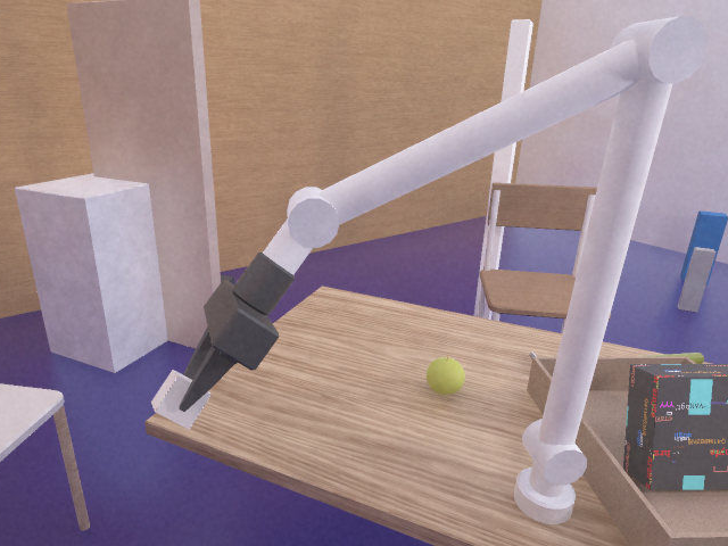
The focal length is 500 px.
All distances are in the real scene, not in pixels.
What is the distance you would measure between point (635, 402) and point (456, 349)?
1.351ft

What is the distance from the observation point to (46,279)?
2.150 meters

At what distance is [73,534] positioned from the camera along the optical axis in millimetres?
1407

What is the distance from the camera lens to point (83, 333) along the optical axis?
85.47 inches

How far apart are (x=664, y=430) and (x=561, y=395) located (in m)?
0.208

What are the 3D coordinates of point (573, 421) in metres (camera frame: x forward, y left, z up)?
(0.647, -0.265, -0.189)

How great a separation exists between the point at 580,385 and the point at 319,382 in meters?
0.508

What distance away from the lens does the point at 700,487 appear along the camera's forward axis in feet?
2.428

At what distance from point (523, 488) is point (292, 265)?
0.451m

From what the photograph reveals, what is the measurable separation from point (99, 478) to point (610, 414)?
5.086 feet

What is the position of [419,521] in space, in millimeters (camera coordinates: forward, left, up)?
(683, -74, -340)

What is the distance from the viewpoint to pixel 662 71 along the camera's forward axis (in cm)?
49.0

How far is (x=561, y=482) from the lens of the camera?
67.0cm

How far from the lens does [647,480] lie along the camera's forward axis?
29.07 inches

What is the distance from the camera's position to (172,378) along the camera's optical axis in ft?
1.860

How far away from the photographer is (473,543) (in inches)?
25.86

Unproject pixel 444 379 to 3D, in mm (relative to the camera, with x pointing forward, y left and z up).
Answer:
(929, -146, -198)

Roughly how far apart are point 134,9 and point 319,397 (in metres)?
1.803
